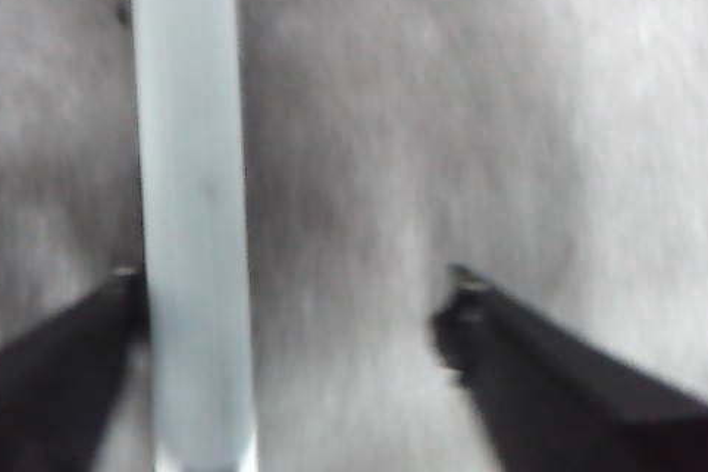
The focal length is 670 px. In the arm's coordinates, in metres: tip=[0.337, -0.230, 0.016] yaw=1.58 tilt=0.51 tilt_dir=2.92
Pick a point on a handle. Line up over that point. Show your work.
Handle: at (190, 169)
Where the gripper would land: (290, 288)
Gap right in the image ≈ -0.021 m
Gap up in the image ≈ 0.022 m
Image right, in the arm's axes = (cos(yaw), sin(yaw)) = (cos(1.58), sin(1.58)) = (-0.009, 1.000)
Image up, in the arm's axes = (-sin(yaw), cos(yaw)) = (-1.000, -0.009)
Move = gap right × image right + gap up × image up = -0.021 × (-0.009, 1.000) + 0.022 × (-1.000, -0.009) = (-0.022, -0.021) m
New position = tip + move = (0.337, -0.230) + (-0.022, -0.021) = (0.315, -0.251) m
Distance to move = √((-0.022)² + (-0.021)²) = 0.030 m
Already lined up (within 0.02 m)? 0.030 ≥ 0.02, so no
